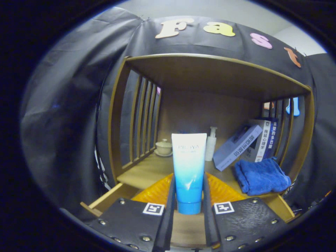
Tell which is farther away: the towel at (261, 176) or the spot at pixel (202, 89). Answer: The spot at pixel (202, 89)
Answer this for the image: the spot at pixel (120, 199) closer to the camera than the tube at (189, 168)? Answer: Yes
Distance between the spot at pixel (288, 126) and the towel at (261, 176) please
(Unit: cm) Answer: 22.7 cm
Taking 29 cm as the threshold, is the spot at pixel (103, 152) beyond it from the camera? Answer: Yes
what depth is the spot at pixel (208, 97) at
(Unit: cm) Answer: 52.7 cm
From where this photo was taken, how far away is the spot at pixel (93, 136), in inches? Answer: 24.7 in
